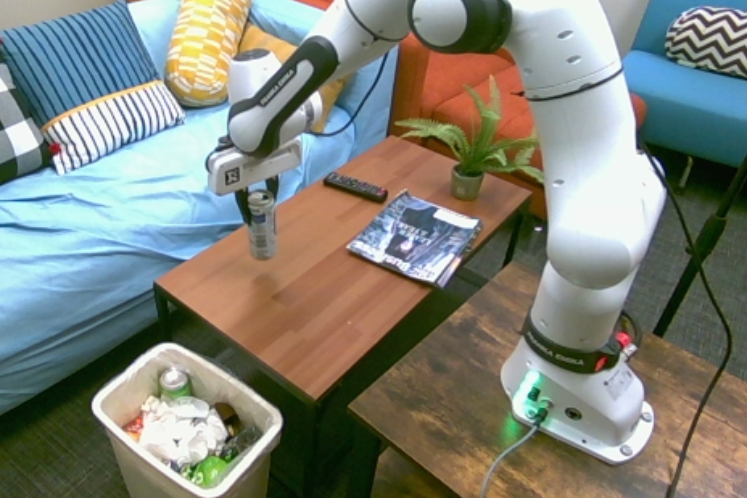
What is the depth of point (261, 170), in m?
1.222
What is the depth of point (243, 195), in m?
1.237
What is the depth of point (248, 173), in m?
1.208
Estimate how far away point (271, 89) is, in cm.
96.3
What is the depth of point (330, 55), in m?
0.895
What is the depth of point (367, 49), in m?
0.895
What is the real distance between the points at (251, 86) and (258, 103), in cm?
11.9
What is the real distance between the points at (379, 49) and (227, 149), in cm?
37.5
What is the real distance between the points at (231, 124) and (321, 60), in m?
0.204
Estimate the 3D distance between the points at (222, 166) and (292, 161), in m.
0.158
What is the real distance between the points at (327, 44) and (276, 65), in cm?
20.9
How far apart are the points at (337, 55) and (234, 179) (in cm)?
37.6
